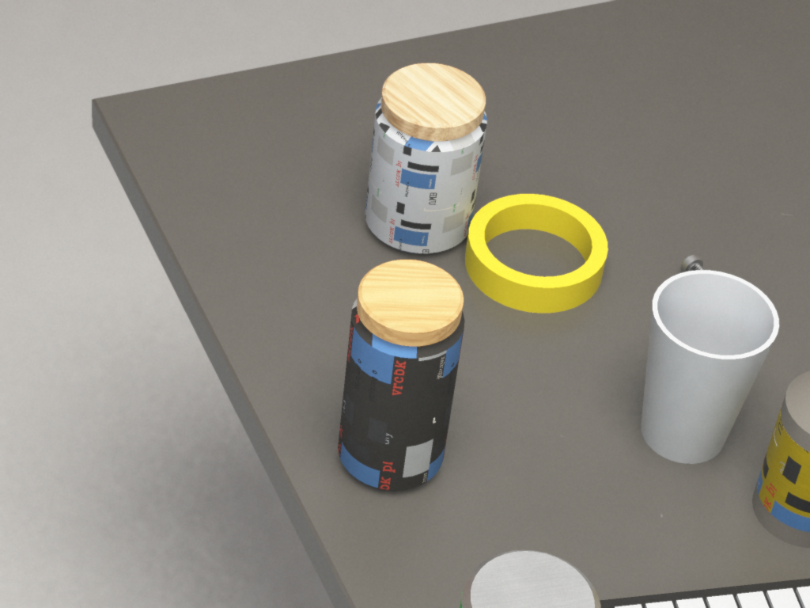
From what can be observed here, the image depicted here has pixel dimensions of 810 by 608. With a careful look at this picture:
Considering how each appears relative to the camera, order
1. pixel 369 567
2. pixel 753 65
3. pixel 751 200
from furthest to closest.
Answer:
pixel 753 65, pixel 751 200, pixel 369 567

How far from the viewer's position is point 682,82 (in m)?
1.567

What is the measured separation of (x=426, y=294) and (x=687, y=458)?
0.227 metres

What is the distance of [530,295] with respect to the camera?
1.349 meters

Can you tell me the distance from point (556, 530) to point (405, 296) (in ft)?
0.606

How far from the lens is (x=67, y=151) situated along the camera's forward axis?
2.396 meters

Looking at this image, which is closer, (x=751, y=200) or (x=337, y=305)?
(x=337, y=305)

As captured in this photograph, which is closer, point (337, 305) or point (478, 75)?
point (337, 305)

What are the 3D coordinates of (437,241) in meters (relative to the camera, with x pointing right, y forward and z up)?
(0.023, 1.378, 0.044)

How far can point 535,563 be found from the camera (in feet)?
3.469

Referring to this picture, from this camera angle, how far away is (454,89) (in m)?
1.339

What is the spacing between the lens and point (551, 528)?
4.005 ft

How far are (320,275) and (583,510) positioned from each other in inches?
10.30

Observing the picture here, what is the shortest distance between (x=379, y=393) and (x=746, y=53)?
583 millimetres

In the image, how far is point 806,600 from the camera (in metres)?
1.176

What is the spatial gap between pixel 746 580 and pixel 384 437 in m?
0.237

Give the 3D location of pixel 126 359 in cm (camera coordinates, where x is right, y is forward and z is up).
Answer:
(-30.4, 215.4, -6.0)

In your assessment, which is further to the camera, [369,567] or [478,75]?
[478,75]

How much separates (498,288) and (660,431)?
6.51 inches

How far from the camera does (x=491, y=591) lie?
1041mm

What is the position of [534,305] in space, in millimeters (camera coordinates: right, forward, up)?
(89, 1354, -1)

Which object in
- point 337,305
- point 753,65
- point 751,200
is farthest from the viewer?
point 753,65

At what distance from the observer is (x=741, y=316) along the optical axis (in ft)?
4.102
